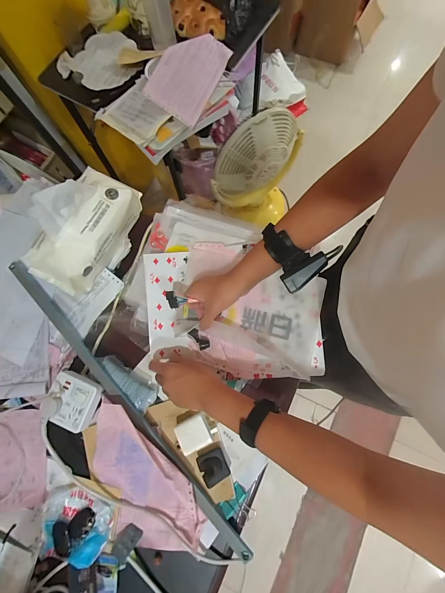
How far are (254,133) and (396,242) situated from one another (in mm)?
847

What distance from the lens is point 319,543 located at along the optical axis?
1.059 m

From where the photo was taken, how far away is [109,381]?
0.524 metres

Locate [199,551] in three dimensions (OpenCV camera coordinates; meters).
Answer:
(-0.039, 0.429, 0.463)

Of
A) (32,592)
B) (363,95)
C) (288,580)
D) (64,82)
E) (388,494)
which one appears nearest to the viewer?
(388,494)

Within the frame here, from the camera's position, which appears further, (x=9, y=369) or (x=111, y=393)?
(x=9, y=369)

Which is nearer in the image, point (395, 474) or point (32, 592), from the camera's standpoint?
point (395, 474)

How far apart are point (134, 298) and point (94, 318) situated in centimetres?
9.1

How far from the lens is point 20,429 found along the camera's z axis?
0.530 metres

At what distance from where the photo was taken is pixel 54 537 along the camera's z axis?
494mm

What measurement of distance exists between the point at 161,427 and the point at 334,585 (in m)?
1.064

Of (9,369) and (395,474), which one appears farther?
(9,369)

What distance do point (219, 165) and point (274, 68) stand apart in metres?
0.862

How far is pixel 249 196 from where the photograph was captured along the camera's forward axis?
1260 mm

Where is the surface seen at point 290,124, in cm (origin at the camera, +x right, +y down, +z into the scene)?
(25.0, -63.2, 101.2)

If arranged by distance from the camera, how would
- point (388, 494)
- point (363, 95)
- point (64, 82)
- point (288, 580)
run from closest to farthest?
1. point (388, 494)
2. point (64, 82)
3. point (288, 580)
4. point (363, 95)

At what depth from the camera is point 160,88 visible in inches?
25.47

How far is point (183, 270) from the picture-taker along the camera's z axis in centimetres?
52.5

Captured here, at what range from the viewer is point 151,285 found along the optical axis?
52.3 centimetres

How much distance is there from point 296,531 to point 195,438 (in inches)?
37.51

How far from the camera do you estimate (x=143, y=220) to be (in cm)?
61.7

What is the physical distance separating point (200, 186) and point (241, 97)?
2.043 feet

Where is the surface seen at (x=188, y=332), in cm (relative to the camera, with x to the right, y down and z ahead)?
(-5.8, 6.2, 47.7)
